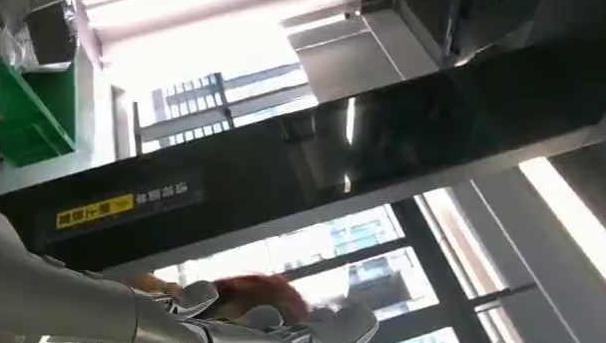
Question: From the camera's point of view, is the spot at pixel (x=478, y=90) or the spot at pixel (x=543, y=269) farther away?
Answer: The spot at pixel (x=543, y=269), it's more distant.

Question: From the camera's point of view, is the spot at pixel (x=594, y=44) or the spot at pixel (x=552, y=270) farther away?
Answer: The spot at pixel (x=552, y=270), it's more distant.

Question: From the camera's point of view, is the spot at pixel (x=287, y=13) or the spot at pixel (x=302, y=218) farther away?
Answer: The spot at pixel (x=287, y=13), it's more distant.

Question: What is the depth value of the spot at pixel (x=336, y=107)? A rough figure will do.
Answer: 0.53 m.

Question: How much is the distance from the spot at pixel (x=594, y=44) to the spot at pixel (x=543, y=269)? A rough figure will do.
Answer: Somewhere around 2.20 m.

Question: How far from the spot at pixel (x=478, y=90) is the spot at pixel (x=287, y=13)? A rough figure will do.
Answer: Around 3.11 m.

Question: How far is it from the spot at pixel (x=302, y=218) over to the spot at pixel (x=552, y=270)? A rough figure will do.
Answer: Just about 2.31 m.

